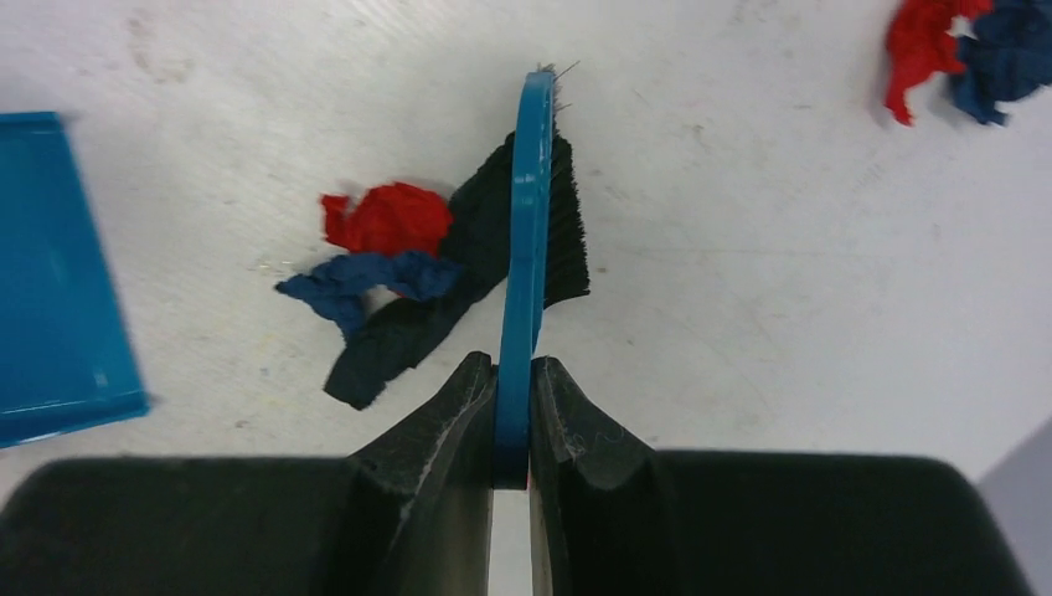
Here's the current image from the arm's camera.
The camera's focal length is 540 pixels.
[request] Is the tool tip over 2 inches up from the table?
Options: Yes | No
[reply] Yes
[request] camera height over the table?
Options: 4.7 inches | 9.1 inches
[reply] 9.1 inches
